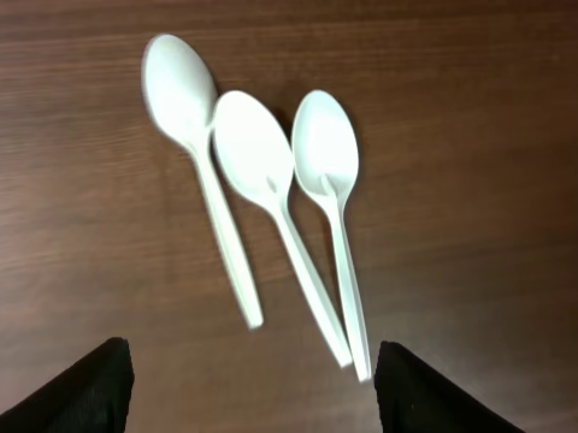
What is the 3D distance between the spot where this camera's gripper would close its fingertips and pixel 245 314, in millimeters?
129

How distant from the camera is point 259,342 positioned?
8.78 inches

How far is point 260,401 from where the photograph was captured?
0.224 meters

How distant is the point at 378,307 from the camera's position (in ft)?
0.781

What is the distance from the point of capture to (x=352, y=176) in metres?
0.222

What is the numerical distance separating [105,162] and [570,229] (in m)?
0.286

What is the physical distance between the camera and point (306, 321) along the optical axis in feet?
0.751

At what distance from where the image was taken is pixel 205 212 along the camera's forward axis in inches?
8.43

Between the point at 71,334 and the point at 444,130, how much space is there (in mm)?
244

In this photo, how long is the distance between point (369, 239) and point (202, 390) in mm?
129

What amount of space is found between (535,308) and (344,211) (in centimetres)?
14.1

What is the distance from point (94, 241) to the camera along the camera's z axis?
7.94 inches

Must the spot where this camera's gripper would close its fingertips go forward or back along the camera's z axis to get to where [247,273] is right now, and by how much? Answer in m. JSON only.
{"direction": "forward", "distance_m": 0.125}

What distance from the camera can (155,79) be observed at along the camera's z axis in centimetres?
20.4

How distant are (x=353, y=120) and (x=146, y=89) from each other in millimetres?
118

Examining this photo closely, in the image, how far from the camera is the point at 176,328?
21.3 centimetres

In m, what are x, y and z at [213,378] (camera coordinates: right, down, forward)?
(-0.043, 0.092, 0.218)

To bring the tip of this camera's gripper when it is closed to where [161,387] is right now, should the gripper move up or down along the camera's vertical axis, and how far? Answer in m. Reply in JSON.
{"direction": "down", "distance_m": 0.061}

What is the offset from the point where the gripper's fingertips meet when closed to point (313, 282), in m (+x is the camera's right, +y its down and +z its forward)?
(0.023, 0.003, 0.131)

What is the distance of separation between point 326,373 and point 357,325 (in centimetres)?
3.4

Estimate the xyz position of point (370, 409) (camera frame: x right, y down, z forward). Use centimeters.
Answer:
(4.8, 11.6, 23.9)

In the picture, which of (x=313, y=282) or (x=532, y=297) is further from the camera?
(x=532, y=297)

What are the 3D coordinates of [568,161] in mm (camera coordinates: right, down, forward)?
(176, -35, 262)

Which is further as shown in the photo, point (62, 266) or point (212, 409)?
point (212, 409)

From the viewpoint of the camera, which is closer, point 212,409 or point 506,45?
point 212,409
